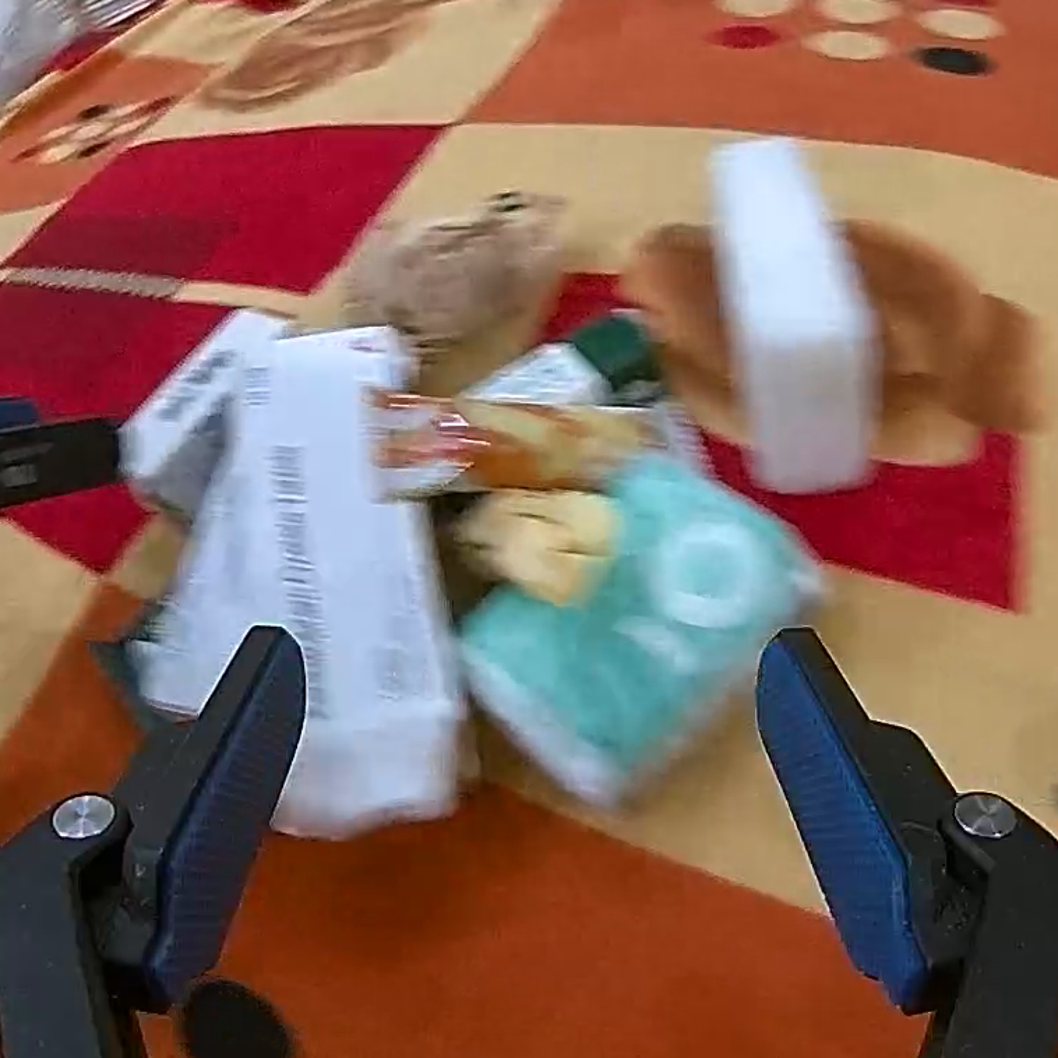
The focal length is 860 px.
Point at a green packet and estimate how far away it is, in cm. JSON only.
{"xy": [606, 686], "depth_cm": 16.8}
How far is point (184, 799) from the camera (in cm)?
8.0
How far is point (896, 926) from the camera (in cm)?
6.2
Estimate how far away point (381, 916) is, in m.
0.17
